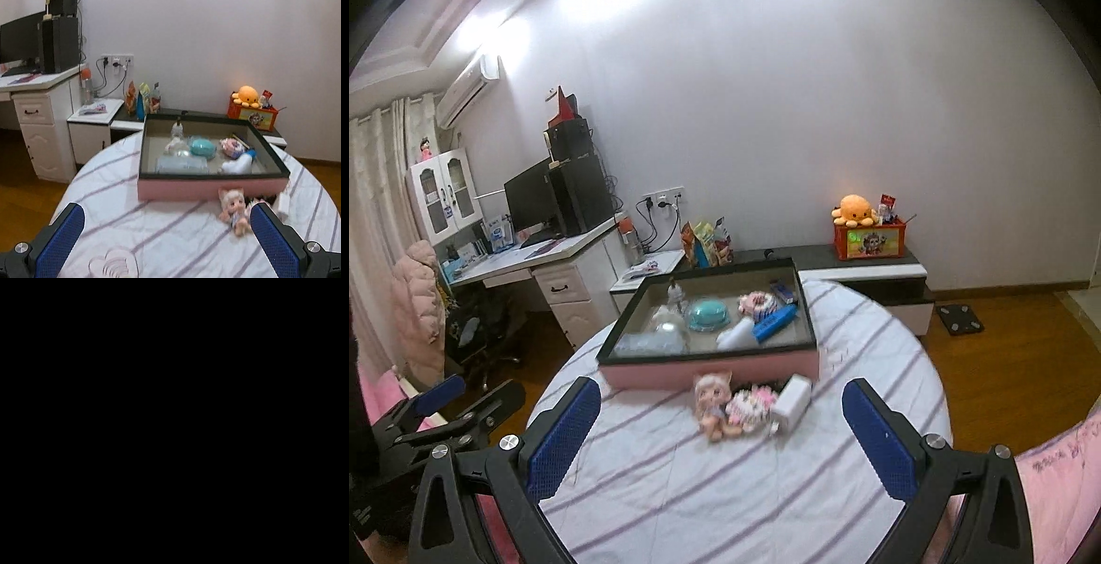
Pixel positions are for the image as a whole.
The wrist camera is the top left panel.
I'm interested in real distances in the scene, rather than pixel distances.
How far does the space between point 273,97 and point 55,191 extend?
177.8 cm

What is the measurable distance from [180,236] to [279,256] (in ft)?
0.728

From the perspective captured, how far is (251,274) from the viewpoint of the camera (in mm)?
213

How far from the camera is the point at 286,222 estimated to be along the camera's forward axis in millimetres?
291

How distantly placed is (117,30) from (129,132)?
0.740 meters

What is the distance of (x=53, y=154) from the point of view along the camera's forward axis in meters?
1.147

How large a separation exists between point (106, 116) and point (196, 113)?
2.092ft

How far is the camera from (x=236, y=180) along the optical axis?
318mm

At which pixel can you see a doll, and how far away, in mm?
(234,205), 296 mm

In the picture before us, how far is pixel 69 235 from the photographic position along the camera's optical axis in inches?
3.26

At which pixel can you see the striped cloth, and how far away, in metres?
(187, 258), 0.237 metres

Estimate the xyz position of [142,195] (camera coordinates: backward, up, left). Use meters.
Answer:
(-0.322, -0.093, 0.046)

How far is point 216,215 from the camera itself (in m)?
0.310

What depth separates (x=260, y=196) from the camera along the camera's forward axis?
1.117 feet

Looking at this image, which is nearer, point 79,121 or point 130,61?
point 79,121

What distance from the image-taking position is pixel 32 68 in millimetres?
1157

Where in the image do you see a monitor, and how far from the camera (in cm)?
(17,44), 110.8 cm

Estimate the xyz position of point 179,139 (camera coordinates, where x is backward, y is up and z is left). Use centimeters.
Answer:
(-40.5, -0.1, -1.7)

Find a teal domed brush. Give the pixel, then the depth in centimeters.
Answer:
[202, 147], 42.9 centimeters

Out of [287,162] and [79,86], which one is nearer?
[287,162]

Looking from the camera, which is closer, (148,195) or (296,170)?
(148,195)
